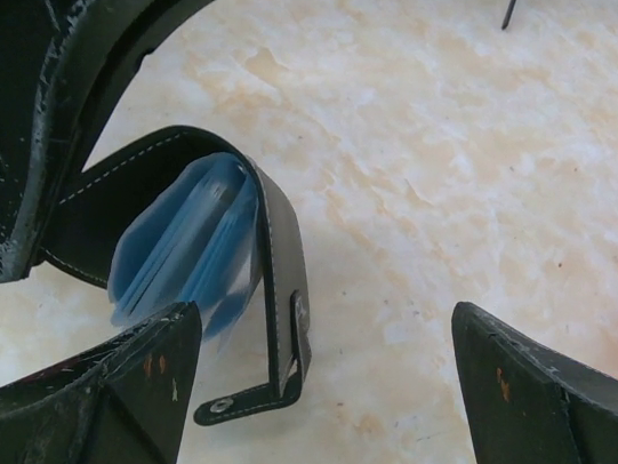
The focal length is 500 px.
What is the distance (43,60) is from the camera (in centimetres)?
11.9

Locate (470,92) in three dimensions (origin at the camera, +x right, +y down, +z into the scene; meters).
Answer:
(0.135, -0.117, 0.409)

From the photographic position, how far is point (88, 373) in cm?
9.3

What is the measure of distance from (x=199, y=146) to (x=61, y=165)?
0.04m

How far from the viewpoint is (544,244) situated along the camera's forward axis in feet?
1.12

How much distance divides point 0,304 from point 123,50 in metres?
0.18

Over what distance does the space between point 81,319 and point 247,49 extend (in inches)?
9.08

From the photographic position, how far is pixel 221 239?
0.15 metres

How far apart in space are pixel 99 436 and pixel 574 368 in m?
0.09

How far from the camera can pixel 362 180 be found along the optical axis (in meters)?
0.34

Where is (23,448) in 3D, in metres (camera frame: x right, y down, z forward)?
(-0.038, 0.029, 0.067)

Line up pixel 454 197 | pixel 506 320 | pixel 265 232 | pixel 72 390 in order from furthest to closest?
pixel 454 197 > pixel 506 320 > pixel 265 232 > pixel 72 390

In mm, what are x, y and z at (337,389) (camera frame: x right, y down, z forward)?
(15, 84, 261)

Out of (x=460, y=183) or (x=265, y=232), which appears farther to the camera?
(x=460, y=183)

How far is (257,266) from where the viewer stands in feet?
0.52

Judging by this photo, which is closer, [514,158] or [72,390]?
[72,390]

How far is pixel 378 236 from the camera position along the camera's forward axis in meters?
0.32

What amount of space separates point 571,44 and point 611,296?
0.28 meters

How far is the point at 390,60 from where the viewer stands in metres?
0.41

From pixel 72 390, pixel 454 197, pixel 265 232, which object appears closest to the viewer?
pixel 72 390

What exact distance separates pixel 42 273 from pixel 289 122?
0.595ft

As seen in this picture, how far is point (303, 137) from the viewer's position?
1.134ft
